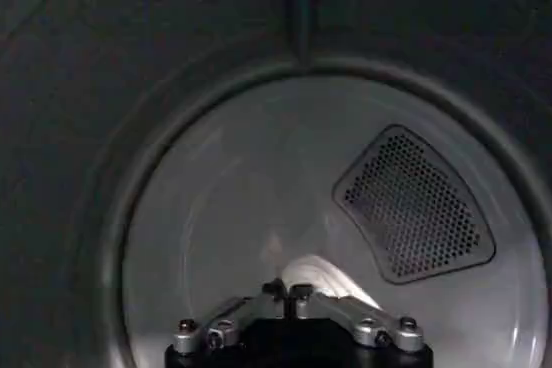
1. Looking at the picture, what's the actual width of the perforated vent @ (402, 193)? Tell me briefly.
The perforated vent @ (402, 193) is approximately 16.7 centimeters in width.
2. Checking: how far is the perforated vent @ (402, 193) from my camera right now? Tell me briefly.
Seen from the camera, the perforated vent @ (402, 193) lies at a depth of 51.6 centimeters.
